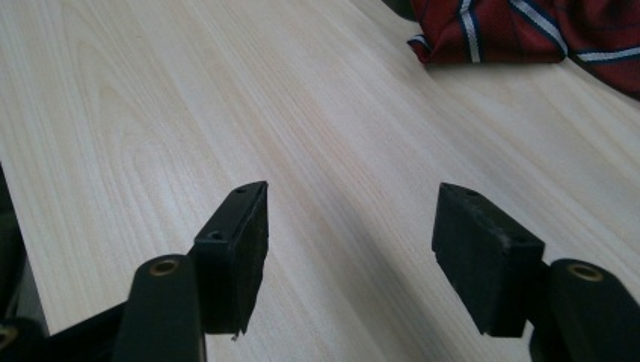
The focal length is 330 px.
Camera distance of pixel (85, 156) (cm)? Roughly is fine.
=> Along the camera's viewing axis, pixel (85, 156) is 18 cm out.
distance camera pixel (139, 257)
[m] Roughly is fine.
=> The estimated depth of pixel (139, 257) from the camera is 0.16 m.
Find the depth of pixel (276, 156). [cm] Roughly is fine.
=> Relative to the camera, pixel (276, 156) sits at a depth of 16 cm.
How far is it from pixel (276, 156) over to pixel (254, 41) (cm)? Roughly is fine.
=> In the real scene, pixel (276, 156) and pixel (254, 41) are separated by 7 cm, point to point.
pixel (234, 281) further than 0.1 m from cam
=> no
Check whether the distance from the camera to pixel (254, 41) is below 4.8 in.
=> no
